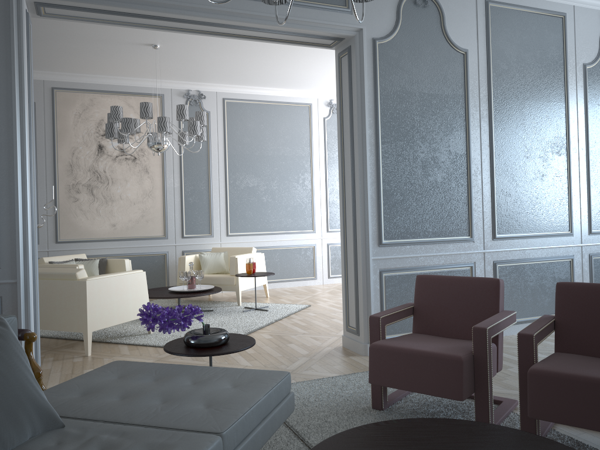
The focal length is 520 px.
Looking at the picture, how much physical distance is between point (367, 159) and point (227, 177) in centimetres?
365

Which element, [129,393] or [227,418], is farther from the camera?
[129,393]

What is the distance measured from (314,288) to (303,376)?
12.8 feet

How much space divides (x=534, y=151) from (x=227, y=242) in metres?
4.04

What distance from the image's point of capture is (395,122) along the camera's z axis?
3.65 m

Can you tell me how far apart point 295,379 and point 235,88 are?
4.79m

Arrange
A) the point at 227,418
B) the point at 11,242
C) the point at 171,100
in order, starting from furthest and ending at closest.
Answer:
the point at 171,100
the point at 11,242
the point at 227,418

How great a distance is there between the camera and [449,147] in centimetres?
382

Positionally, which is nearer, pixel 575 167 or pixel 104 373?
pixel 104 373

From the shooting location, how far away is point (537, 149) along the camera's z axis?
415 cm

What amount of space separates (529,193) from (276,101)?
4.01m

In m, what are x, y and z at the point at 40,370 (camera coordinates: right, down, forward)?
(-1.20, 0.71, 2.39)

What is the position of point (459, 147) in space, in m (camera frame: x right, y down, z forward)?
(1.18, -0.51, 3.86)

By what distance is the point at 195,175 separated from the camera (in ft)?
22.2

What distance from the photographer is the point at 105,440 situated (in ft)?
4.56

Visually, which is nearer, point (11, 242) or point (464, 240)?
point (11, 242)

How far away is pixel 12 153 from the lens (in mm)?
2743

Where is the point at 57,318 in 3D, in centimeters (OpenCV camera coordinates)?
(-182, 77, 388)

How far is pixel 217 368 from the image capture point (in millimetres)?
2045

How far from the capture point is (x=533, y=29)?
4157mm

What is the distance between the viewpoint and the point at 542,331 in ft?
7.09

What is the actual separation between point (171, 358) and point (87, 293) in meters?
0.80

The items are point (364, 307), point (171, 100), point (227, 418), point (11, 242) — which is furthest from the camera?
point (171, 100)
